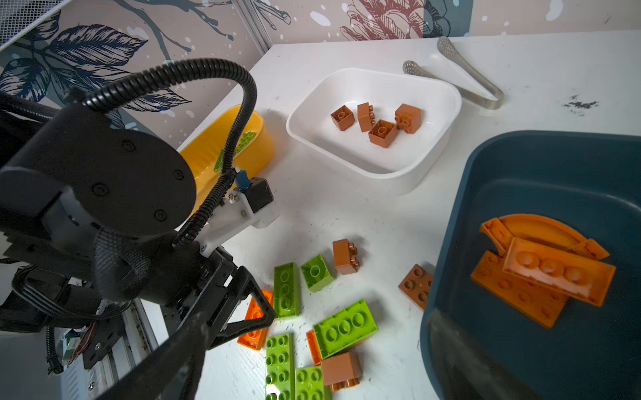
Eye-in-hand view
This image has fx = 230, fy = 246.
Are your fingers closer to the lime green lego at (350, 325) or the small green brick at (319, 278)?
lime green lego
